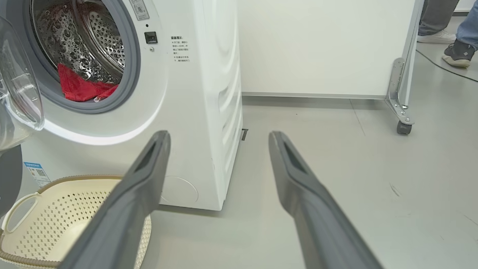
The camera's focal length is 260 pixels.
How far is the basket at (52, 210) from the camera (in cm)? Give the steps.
Physical size ≈ 23.2 cm
Endpoints: (14, 264), (78, 176)
Apparent size = √((78 − 14)² + (264 − 176)²) = 109 px
Depth = focal length × physical size / apparent size = 260 × 23.2 / 109 = 55.3 cm
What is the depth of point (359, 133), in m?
0.932
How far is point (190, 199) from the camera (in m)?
0.653
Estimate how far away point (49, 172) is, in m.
0.720
